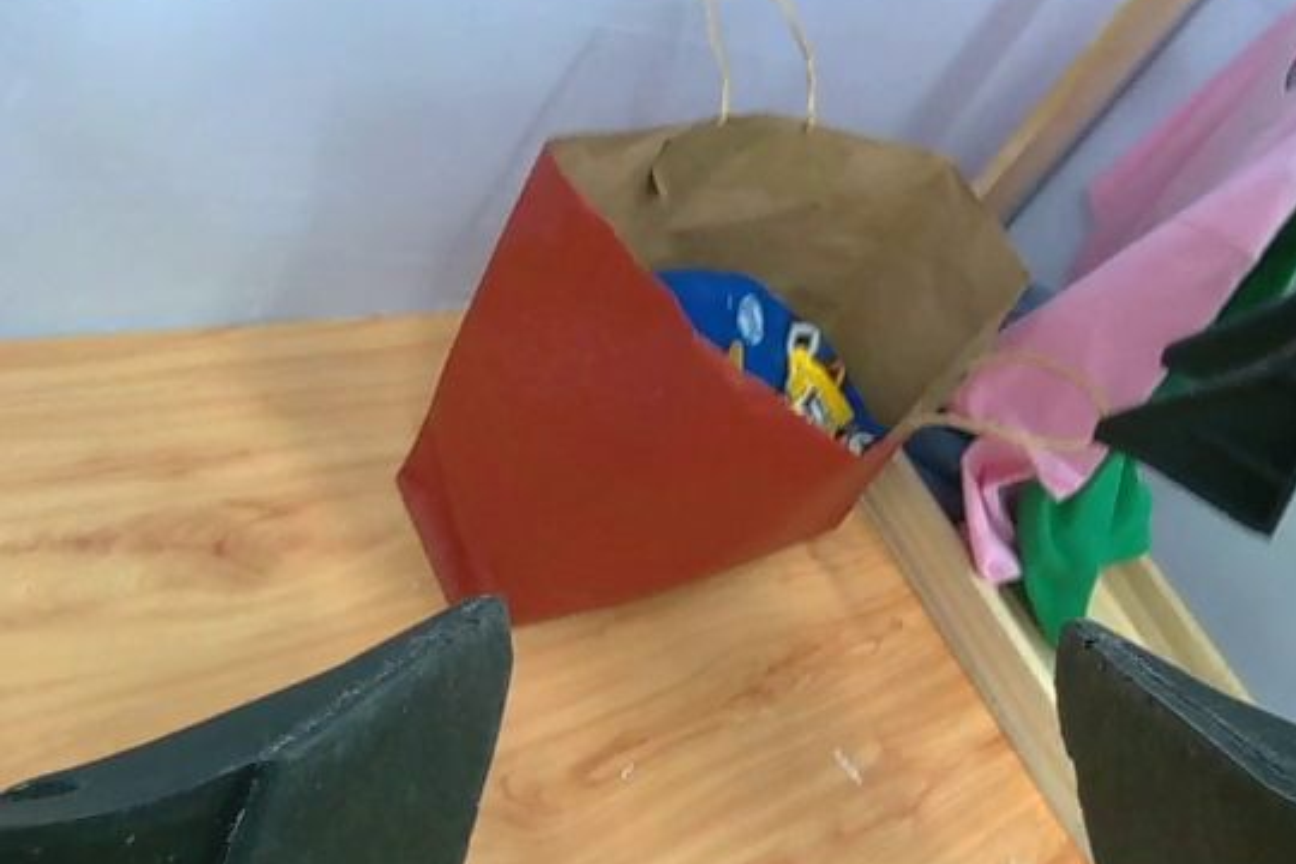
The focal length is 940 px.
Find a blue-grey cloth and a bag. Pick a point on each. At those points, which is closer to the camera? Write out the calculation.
Blue-grey cloth: pixel (937, 447), depth ≈ 74.9 cm
Bag: pixel (594, 464), depth ≈ 44.5 cm
Comparison: 44.5 < 74.9
Answer: bag
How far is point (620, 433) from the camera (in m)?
0.428
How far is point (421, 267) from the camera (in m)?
0.618
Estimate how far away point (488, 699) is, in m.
0.139
